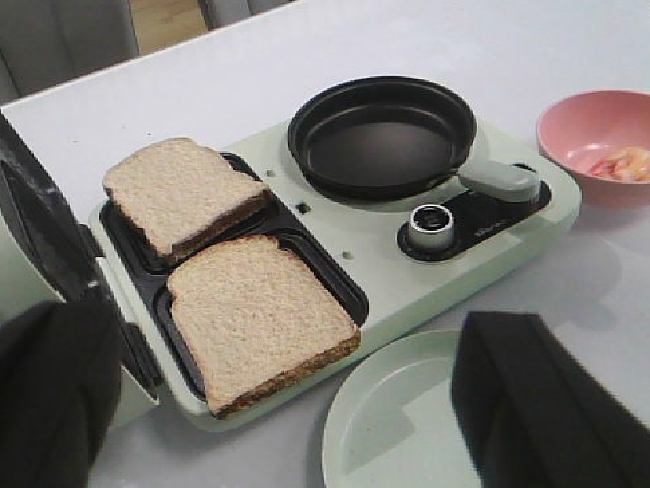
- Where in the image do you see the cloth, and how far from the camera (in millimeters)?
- I don't see any cloth in this image.
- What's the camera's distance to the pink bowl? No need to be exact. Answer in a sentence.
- I'd say 623 mm.
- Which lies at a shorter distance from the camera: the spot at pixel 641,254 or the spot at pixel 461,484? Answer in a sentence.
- The spot at pixel 461,484 is closer.
